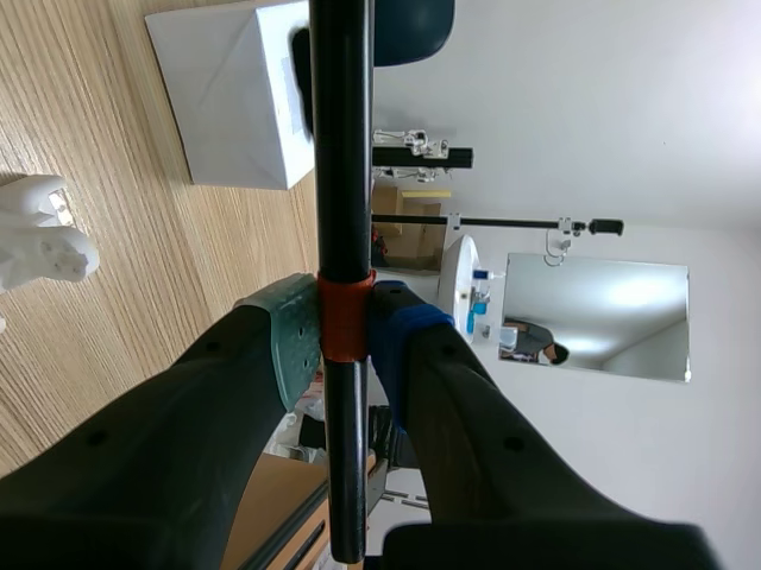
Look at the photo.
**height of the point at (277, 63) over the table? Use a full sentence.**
The point at (277, 63) is 8.1 centimetres above the table.

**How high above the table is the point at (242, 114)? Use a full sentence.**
Relative to the table, the height of the point at (242, 114) is 5.8 centimetres.

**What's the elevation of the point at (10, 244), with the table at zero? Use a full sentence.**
Relative to the table, the height of the point at (10, 244) is 1.7 centimetres.

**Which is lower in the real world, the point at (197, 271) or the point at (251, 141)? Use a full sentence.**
Of the point at (197, 271) and the point at (251, 141), the point at (197, 271) is lower.

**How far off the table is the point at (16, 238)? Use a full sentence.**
Measured up from the table, the point at (16, 238) is at 1.9 centimetres.

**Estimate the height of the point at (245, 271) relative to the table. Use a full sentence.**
Relative to the table, the height of the point at (245, 271) is 0.0 centimetres.

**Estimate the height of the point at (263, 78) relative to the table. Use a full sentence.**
Measured up from the table, the point at (263, 78) is at 7.7 centimetres.

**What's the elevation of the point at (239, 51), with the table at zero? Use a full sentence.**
The point at (239, 51) is 6.6 centimetres above the table.

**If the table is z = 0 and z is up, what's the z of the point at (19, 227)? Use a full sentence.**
The point at (19, 227) is 1.8 centimetres above the table.

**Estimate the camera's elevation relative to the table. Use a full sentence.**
The camera is 23.4 centimetres above the table.

